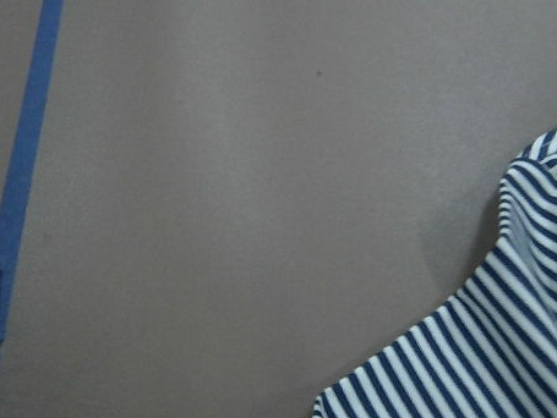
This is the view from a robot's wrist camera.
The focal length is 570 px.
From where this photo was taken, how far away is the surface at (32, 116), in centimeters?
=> 23.8
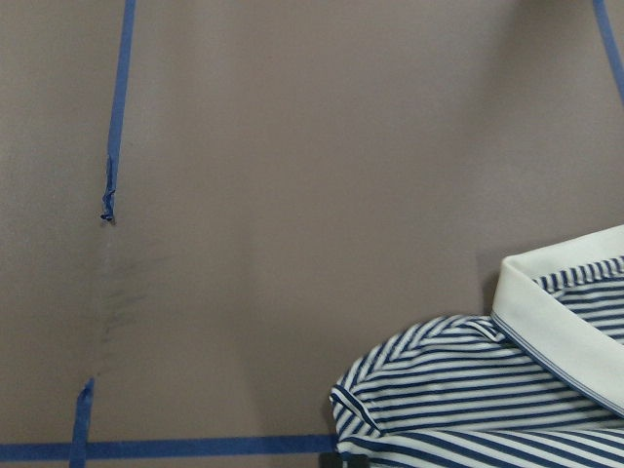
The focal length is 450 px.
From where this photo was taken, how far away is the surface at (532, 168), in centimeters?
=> 33.0
